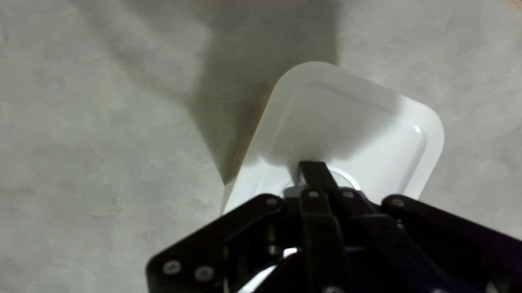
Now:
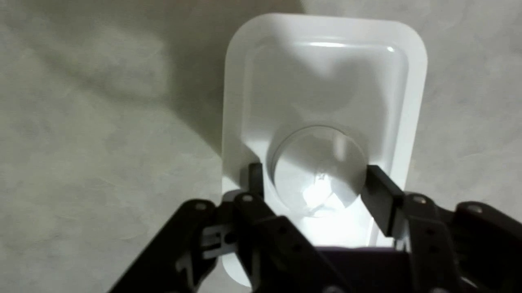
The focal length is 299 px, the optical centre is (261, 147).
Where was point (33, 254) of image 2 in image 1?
out of view
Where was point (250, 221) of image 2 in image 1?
on the gripper
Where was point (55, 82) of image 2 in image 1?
[87, 44]
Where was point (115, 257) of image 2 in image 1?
[76, 229]
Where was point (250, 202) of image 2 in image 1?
on the gripper
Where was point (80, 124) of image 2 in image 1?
[95, 91]
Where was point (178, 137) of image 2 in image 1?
[182, 134]
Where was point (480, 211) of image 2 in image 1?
on the gripper
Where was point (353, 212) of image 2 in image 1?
hidden
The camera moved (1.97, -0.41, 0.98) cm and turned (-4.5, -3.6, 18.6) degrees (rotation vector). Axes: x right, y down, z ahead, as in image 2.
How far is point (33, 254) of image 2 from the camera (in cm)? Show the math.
Same point in image 1: out of view, so can't triangulate
Estimated depth ~ 35.4 cm
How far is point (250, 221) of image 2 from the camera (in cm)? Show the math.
Same point in image 1: it moves with the camera, so can't triangulate
Estimated depth ~ 10.4 cm
